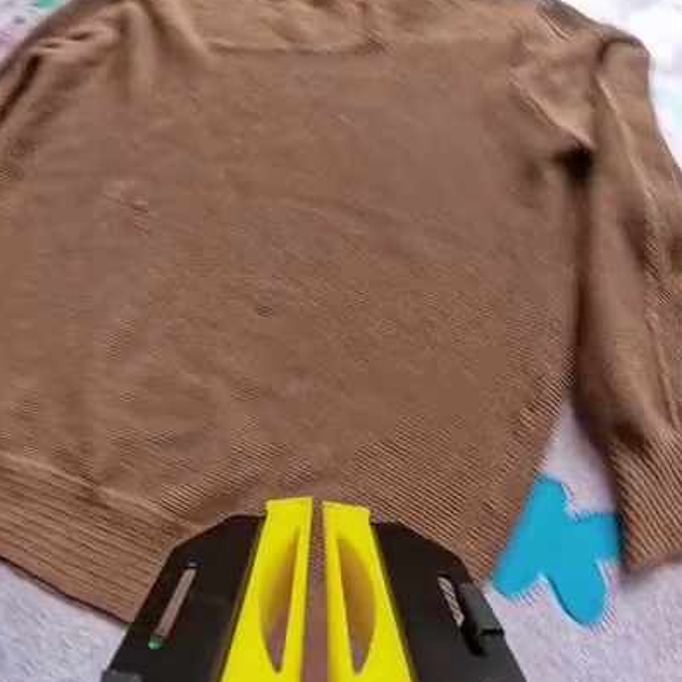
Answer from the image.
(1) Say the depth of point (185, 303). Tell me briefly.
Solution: In this image, the depth of point (185, 303) is roughly 262 mm.
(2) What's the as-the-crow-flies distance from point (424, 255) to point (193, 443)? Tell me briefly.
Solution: The actual distance between point (424, 255) and point (193, 443) is close to 158 mm.
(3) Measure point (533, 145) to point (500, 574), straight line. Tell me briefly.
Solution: From point (533, 145) to point (500, 574) it is 259 mm.
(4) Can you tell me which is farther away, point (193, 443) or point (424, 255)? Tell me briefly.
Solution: For point (193, 443) versus point (424, 255), the deeper object is point (424, 255).
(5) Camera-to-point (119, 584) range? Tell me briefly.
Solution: The depth of point (119, 584) is 204 mm.
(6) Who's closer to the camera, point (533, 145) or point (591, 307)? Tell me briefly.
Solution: Looking at point (533, 145) and point (591, 307), the camera sits closer to point (591, 307).
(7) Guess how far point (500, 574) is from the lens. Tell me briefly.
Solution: The camera sees point (500, 574) at a depth of 209 mm.
